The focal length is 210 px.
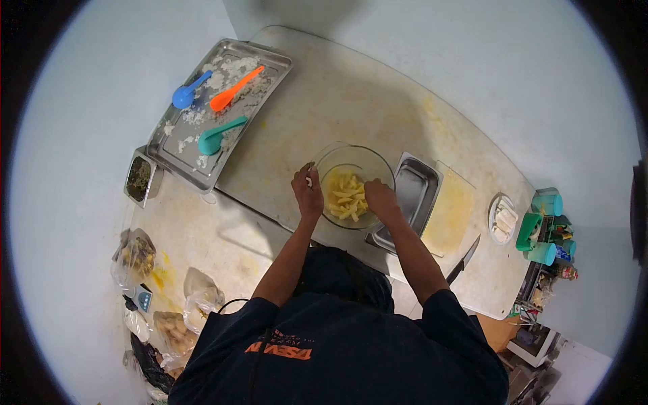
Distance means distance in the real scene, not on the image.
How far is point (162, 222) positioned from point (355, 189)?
75.2cm

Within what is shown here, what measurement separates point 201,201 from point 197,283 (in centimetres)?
31.5

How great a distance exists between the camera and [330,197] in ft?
2.14

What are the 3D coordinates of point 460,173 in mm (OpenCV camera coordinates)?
(540, -154, 716)

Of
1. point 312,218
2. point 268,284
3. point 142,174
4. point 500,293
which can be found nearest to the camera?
point 268,284

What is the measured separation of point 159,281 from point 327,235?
29.85 inches

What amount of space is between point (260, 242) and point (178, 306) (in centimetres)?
50.6

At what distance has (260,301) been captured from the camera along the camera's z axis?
0.34 meters

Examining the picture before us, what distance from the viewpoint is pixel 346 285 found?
458mm

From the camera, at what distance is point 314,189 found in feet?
1.65

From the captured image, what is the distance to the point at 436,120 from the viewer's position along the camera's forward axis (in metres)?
0.70

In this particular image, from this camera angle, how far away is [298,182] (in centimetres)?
51.9

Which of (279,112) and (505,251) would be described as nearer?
(279,112)

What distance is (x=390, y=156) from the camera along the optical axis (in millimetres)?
709

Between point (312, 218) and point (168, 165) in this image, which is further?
point (168, 165)

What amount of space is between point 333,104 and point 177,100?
61.7 centimetres

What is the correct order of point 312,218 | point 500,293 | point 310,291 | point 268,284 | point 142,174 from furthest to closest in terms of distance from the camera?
point 500,293, point 142,174, point 312,218, point 310,291, point 268,284

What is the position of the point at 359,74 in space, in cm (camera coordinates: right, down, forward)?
(12.0, -52.9, 67.6)

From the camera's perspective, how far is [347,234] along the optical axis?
2.234ft

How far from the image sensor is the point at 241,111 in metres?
0.65

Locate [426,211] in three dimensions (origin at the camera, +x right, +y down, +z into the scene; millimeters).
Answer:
(347, 1, 681)

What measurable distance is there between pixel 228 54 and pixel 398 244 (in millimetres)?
953
